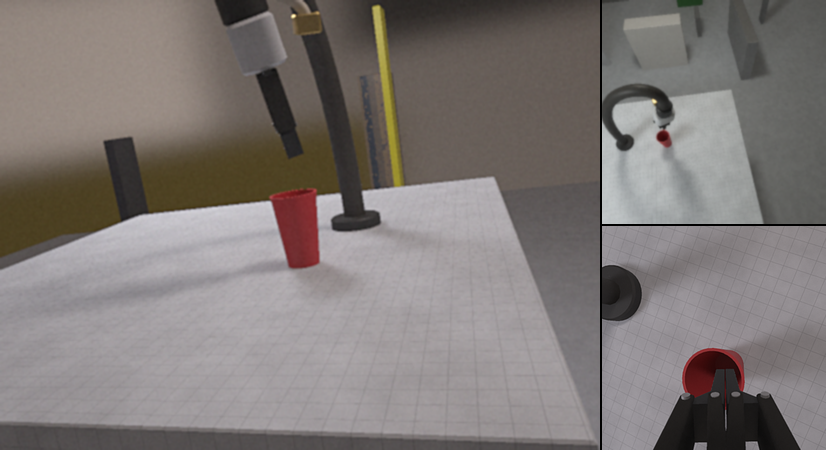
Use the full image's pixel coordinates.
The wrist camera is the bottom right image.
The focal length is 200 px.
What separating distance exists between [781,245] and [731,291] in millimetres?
98

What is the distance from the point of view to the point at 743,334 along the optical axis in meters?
0.300

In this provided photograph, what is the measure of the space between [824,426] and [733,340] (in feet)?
0.588

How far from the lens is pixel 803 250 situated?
27.8cm

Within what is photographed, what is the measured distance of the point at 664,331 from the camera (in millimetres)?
330

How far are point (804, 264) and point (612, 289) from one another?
285 millimetres

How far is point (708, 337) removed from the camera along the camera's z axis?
12.32 inches

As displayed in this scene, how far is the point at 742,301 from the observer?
11.81 inches

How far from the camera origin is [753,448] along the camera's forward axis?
29.9 centimetres

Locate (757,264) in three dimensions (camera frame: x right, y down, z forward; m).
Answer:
(0.065, -0.110, 0.294)

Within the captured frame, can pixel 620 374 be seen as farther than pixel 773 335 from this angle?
Yes

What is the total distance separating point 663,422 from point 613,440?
103mm

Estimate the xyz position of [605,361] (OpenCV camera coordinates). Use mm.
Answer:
(-187, 41, 357)

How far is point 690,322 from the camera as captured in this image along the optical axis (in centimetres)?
32.0

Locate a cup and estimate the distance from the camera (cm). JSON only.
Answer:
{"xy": [706, 368], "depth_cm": 27.3}

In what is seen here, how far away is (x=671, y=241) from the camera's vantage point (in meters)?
0.325

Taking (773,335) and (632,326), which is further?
(632,326)
